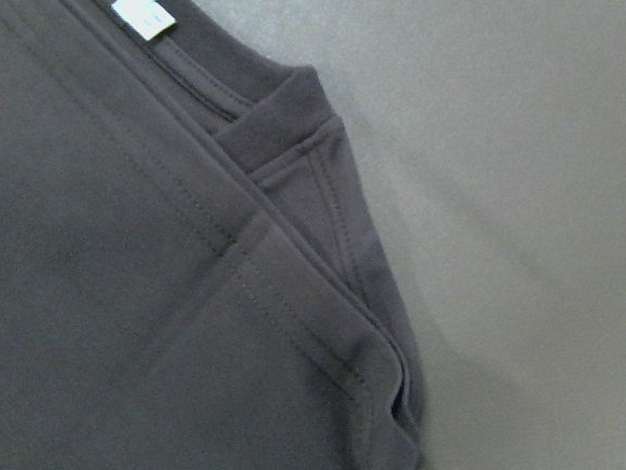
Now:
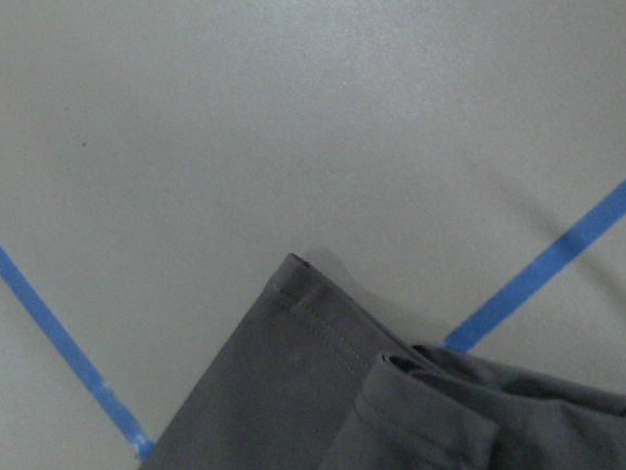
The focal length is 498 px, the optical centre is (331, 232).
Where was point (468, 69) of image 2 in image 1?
out of view
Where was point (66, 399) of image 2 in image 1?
out of view
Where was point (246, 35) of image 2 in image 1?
out of view
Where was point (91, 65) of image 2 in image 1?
out of view
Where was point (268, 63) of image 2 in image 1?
out of view
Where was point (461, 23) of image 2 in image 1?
out of view
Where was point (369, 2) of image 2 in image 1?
out of view
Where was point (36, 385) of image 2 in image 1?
out of view
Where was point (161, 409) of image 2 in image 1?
out of view
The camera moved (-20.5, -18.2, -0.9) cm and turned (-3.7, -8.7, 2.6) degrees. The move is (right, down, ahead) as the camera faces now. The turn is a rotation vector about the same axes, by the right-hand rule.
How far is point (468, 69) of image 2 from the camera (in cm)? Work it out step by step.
Same point in image 1: out of view, so can't triangulate
Estimated depth ≈ 20.7 cm
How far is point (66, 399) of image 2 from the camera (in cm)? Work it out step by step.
Same point in image 1: out of view, so can't triangulate
Estimated depth ≈ 24.3 cm
